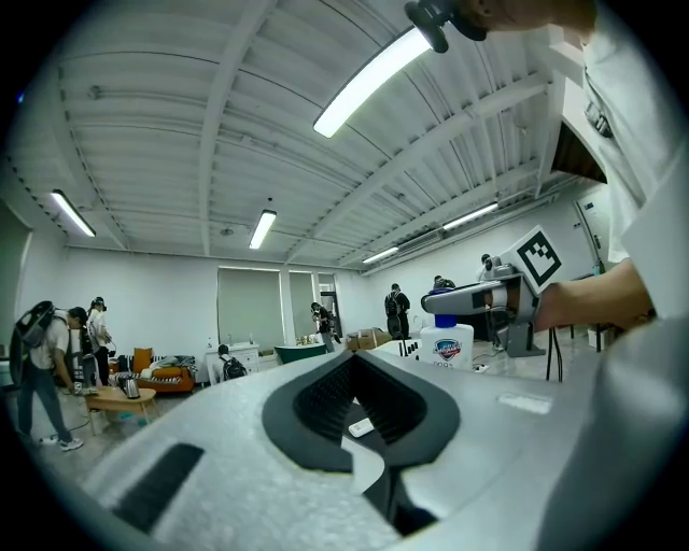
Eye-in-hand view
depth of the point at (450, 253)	409.7 centimetres.
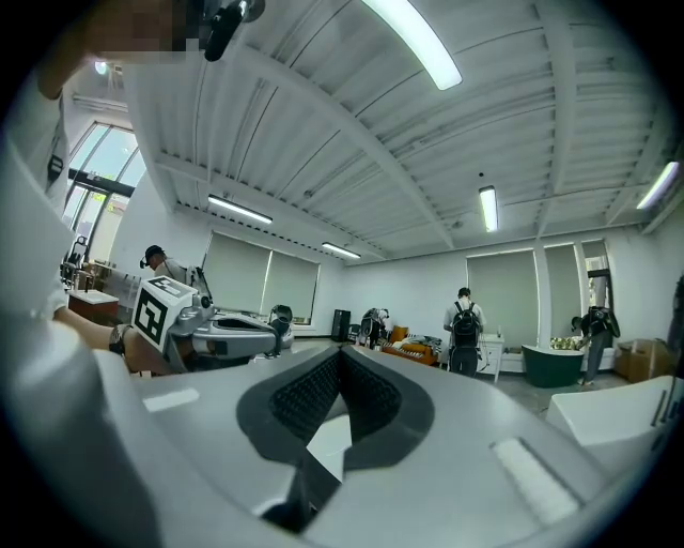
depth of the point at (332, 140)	151.7 centimetres.
